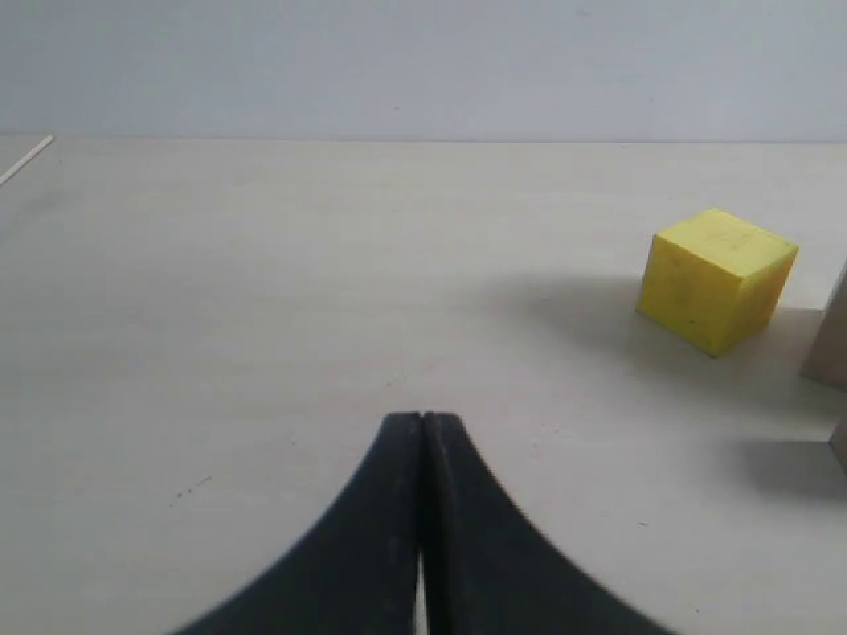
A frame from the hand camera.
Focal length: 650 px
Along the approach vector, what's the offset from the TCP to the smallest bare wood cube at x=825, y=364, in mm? 252 millimetres
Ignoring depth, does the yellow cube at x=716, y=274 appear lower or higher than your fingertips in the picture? Higher
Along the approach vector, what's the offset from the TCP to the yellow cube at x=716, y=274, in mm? 253 millimetres
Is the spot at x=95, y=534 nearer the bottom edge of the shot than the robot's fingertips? Yes
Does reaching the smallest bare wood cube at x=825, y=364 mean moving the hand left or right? Right
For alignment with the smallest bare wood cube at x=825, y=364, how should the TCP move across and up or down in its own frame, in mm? Right: 240 millimetres / down: 109 millimetres
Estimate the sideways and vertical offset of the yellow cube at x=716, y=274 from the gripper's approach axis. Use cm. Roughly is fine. Right: 17 centimetres / down: 5 centimetres
